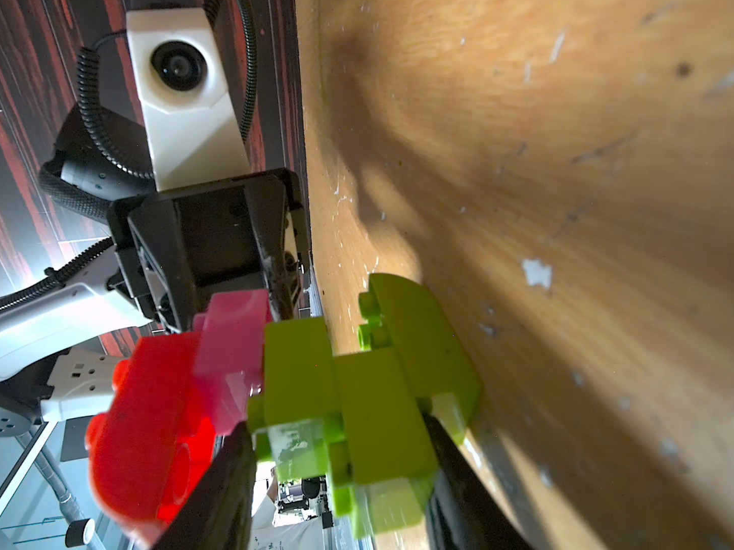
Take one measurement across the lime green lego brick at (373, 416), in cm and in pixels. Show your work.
True span: about 1.8 cm
Edge pixels: (343, 422), (418, 409)
Apparent span = sqrt((418 - 343)^2 + (422 - 409)^2) = 76 px
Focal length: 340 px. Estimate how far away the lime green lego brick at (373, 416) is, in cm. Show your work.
Depth = focal length * true span / apparent span = 340 * 1.8 / 76 = 8.1 cm
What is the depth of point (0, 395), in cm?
32.2
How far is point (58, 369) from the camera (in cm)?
36.3
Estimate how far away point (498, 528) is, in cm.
6.1
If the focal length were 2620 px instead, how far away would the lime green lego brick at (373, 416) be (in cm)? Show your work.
Depth = focal length * true span / apparent span = 2620 * 1.8 / 76 = 62.1 cm
